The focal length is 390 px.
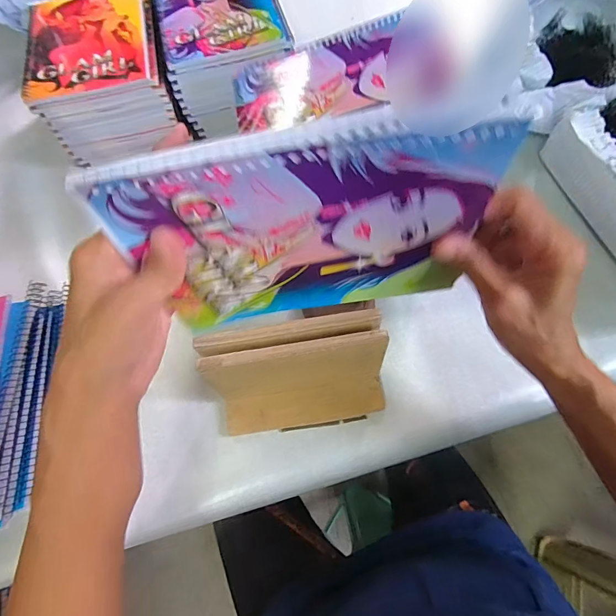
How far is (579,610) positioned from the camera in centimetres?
84.9

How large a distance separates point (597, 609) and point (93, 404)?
3.584 ft

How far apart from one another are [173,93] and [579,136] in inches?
19.06

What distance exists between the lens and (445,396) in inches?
15.75

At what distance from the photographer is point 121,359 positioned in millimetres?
210

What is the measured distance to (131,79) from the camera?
0.461 m

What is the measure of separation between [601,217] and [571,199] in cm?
5.7

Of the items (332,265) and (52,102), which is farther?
(52,102)

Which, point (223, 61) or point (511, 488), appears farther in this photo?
point (511, 488)

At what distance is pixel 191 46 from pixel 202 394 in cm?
41.8

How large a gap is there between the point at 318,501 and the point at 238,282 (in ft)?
3.338

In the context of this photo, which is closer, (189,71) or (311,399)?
(311,399)

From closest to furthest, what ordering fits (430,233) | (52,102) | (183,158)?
(183,158) < (430,233) < (52,102)

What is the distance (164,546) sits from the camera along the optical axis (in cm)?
114.9

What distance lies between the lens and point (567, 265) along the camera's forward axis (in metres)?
0.220

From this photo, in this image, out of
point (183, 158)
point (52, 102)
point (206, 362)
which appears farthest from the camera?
point (52, 102)

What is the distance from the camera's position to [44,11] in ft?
1.685

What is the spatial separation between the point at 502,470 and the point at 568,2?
1.123 m

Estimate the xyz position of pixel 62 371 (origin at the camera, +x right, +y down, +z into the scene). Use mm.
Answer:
(-125, 32, 199)

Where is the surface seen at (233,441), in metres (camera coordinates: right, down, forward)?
(-0.075, 0.134, 0.391)

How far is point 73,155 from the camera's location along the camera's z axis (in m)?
0.534

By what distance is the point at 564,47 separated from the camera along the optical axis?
58.7 centimetres

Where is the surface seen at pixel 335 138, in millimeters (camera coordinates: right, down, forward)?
(12, -72, 166)
